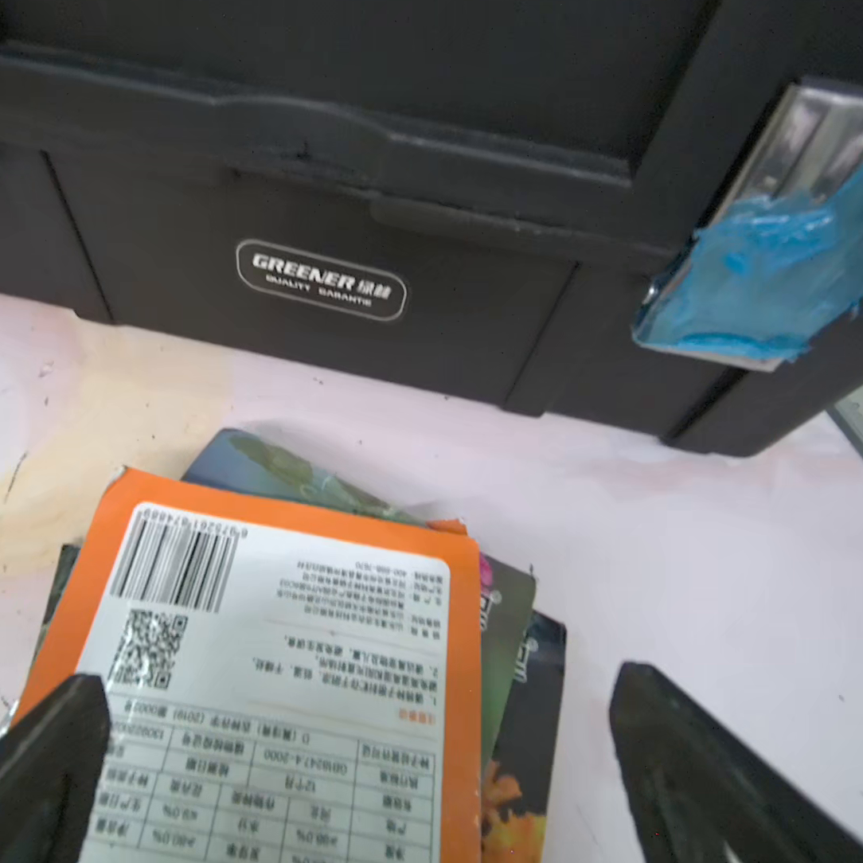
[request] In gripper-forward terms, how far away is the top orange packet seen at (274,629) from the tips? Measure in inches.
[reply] Approx. 1.6in
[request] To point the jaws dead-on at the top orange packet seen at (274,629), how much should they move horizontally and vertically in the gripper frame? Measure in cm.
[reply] Left 2.2cm and down 3.0cm
